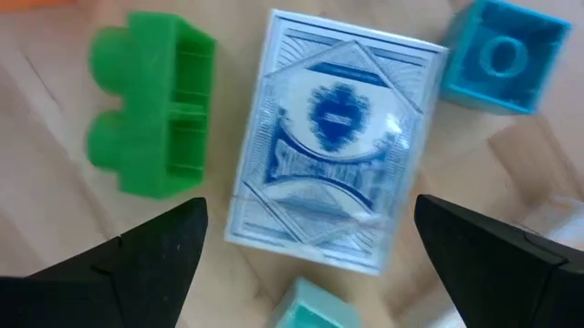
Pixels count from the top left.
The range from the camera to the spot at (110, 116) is 11.1 centimetres.
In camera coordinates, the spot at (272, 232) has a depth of 11.8 centimetres.
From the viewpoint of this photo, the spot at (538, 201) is 12.7 centimetres away.
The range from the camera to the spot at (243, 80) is 12.9 centimetres.
